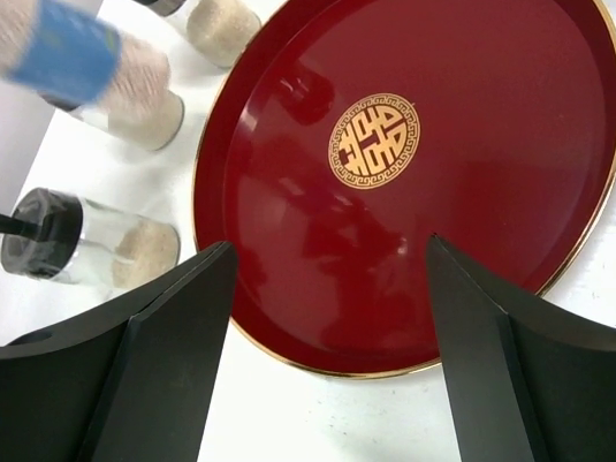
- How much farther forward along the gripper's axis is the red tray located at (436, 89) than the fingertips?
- roughly 16.0 cm
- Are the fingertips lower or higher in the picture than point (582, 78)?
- lower
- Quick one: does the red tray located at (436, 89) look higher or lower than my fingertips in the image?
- higher
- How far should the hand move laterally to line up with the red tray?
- 6.6 cm right
